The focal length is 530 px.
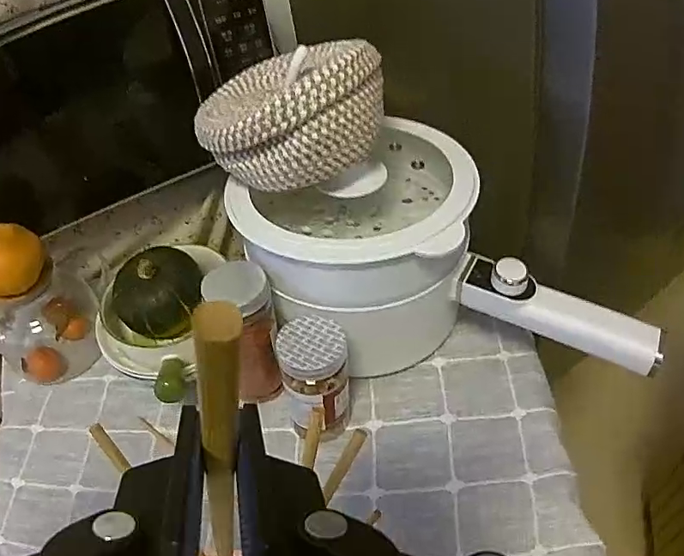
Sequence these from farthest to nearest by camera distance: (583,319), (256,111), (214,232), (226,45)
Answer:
(214,232)
(226,45)
(583,319)
(256,111)

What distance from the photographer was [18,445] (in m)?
0.483

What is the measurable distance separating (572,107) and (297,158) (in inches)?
11.60

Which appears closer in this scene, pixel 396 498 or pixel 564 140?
pixel 396 498

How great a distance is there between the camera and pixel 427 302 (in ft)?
1.551

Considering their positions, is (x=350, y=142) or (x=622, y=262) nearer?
(x=350, y=142)

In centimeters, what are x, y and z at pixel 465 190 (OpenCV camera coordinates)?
(11.1, -7.6, 45.5)

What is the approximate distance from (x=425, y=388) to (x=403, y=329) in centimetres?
8.1

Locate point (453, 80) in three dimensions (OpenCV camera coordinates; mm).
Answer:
(150, -246, 629)

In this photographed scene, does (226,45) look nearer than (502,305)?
No

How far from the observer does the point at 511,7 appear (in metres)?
0.484

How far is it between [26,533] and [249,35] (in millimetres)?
598

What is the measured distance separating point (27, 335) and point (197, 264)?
0.724 ft

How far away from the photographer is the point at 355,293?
43.7 cm

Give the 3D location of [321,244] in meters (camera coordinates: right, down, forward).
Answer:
(-0.016, -0.027, 0.418)

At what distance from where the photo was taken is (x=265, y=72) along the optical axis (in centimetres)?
46.8

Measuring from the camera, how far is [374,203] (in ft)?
1.503

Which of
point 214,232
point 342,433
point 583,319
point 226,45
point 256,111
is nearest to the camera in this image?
point 256,111

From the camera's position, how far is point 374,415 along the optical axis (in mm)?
507

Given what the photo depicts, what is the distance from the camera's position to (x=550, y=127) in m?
0.525

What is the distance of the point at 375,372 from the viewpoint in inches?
20.65

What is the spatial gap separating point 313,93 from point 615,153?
1.220 ft

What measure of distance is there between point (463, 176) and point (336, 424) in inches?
9.98
